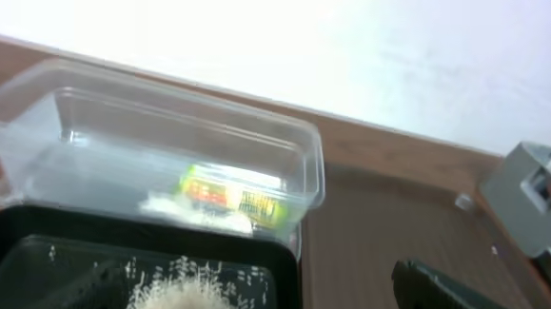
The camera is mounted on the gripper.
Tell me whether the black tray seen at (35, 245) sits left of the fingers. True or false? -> True.
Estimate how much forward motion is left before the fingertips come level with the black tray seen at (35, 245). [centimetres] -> Around 15.2cm.
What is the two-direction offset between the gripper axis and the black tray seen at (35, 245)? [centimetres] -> Left: 20.8cm; down: 12.0cm.
